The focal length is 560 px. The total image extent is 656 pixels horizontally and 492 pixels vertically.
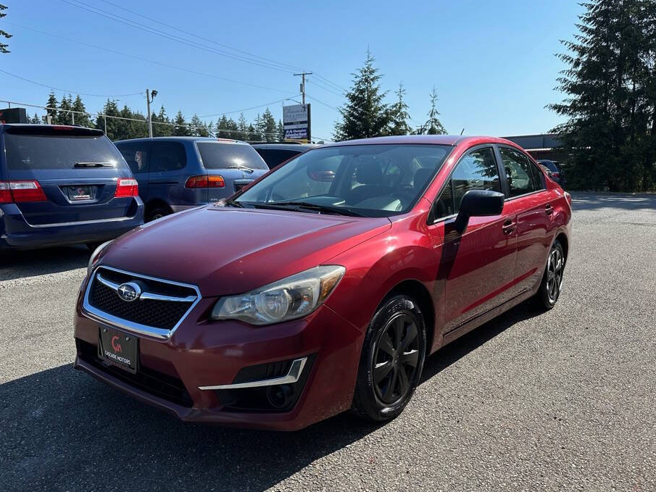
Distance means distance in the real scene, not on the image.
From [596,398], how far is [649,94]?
98.6ft

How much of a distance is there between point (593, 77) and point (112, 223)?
29.0 m

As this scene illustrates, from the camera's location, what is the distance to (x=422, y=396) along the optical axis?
3.39 metres

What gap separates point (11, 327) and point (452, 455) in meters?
3.74

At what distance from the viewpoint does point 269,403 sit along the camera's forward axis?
2476 mm

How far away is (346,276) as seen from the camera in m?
2.63

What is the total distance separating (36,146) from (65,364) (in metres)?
4.00

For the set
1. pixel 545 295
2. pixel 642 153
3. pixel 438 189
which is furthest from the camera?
pixel 642 153

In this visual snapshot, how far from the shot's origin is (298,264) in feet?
8.44

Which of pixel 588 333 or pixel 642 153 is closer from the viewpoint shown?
pixel 588 333

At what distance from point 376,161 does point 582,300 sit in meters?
3.04

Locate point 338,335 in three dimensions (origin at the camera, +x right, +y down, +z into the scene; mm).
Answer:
(46, 410, 2551)

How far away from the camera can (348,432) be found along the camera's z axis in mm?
2928

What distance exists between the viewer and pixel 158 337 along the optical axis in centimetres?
250

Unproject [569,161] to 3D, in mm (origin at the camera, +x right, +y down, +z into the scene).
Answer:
(12941, -4545, 30567)

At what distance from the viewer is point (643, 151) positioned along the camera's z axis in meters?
28.1

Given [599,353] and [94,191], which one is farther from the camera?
[94,191]

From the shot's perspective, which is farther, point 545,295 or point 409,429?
point 545,295

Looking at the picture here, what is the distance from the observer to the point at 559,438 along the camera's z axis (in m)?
2.92

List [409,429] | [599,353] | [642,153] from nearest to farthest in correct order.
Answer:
[409,429], [599,353], [642,153]

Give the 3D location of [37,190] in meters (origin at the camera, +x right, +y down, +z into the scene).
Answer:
(-3.41, -0.65, 6.50)

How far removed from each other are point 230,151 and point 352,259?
682 centimetres

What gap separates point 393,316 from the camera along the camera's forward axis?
9.49 ft
